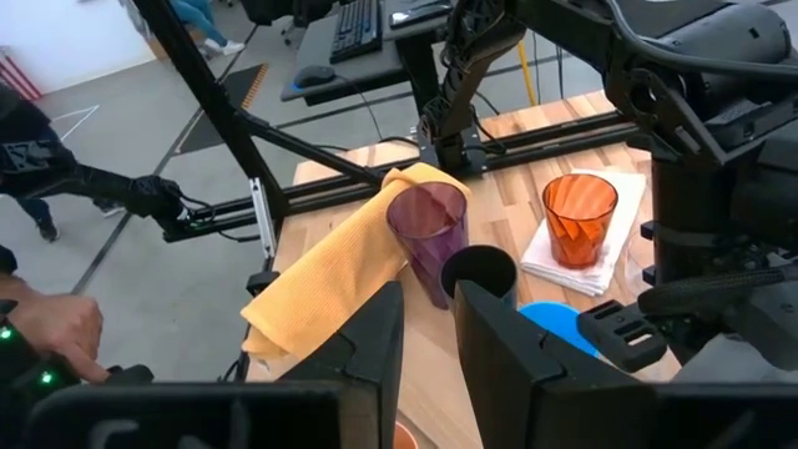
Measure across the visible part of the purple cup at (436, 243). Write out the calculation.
Real span ≈ 7.7 cm
Edges: (408, 259), (465, 228)
Span in the image = √((465 − 408)² + (259 − 228)²) = 65 px
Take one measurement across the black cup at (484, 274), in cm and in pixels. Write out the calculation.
Real span ≈ 7.7 cm
Edges: (441, 268), (515, 280)
Span in the image = √((515 − 441)² + (280 − 268)²) = 75 px
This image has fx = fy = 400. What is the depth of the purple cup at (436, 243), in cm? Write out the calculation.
Depth = focal length × real span ÷ span in the image = 400 × 7.7 ÷ 65 = 47.4 cm
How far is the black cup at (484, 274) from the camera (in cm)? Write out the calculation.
Depth = focal length × real span ÷ span in the image = 400 × 7.7 ÷ 75 = 41.1 cm
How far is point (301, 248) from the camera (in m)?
0.762
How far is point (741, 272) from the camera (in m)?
0.254
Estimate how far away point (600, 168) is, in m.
0.710
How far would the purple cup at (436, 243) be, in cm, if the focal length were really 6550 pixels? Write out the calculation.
Depth = focal length × real span ÷ span in the image = 6550 × 7.7 ÷ 65 = 775.9 cm
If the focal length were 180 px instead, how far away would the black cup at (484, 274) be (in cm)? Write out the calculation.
Depth = focal length × real span ÷ span in the image = 180 × 7.7 ÷ 75 = 18.5 cm
